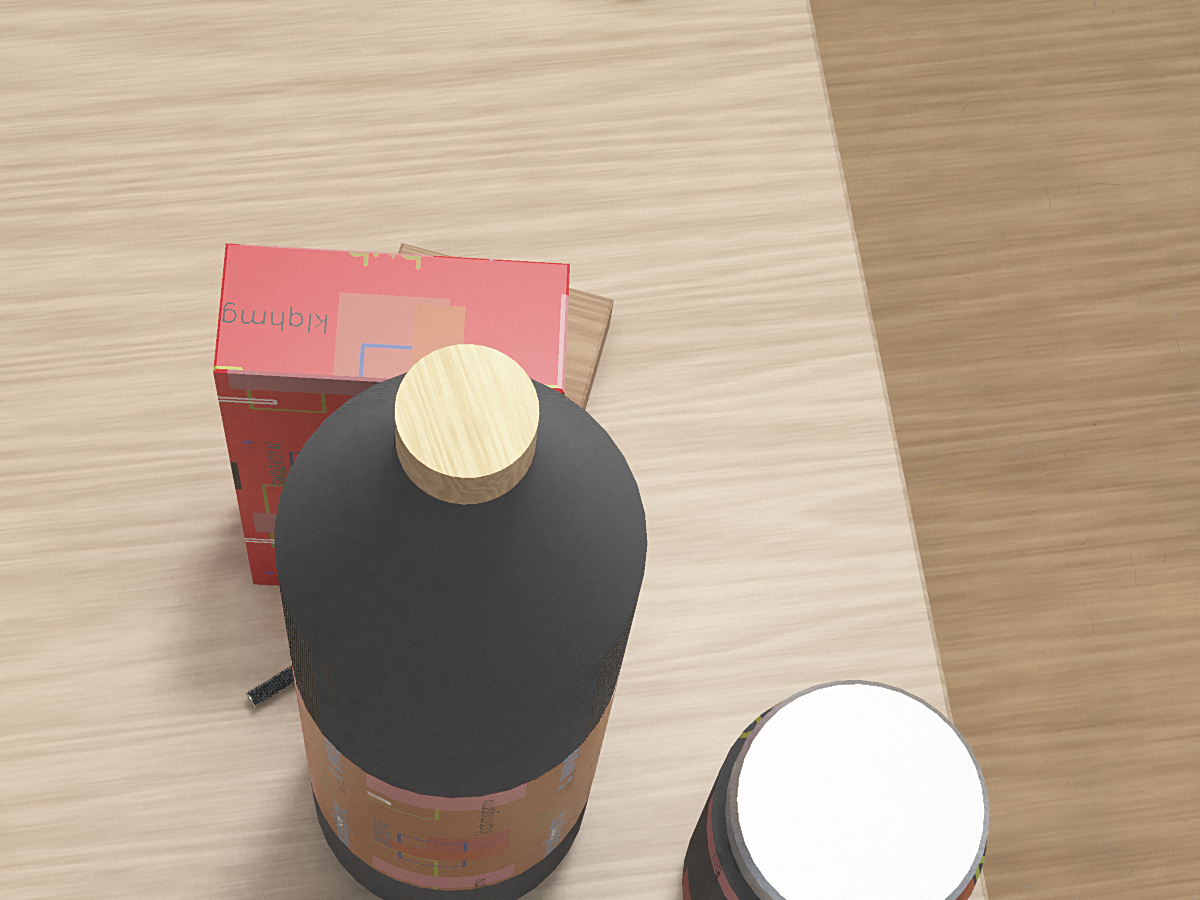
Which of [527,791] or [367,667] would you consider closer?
[367,667]

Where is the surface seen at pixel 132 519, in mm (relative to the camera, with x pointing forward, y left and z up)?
(853, 154, -23)

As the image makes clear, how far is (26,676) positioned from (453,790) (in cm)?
22.5

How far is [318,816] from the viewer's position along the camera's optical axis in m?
0.809

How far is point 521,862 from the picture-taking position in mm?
762

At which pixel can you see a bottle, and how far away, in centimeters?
[457,622], 57.6 centimeters

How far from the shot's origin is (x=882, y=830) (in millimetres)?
713

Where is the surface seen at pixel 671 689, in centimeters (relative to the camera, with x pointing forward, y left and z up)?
(84.3, -2.3, -7.8)

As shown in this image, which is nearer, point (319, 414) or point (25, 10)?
point (319, 414)

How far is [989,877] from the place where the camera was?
151.0cm

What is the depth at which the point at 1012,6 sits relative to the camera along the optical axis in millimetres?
1727

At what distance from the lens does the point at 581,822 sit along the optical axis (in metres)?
0.821

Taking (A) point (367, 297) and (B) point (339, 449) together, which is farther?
(A) point (367, 297)

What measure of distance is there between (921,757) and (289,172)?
0.324 meters

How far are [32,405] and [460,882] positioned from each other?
229mm

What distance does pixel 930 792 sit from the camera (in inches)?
28.24

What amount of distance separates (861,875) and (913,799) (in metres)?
0.026

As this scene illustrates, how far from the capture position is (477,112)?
0.916 meters
